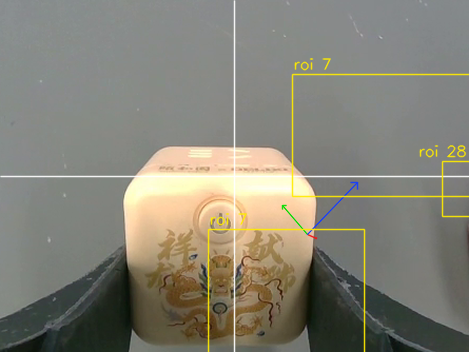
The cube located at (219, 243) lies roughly 0.029 m from the fingertips.
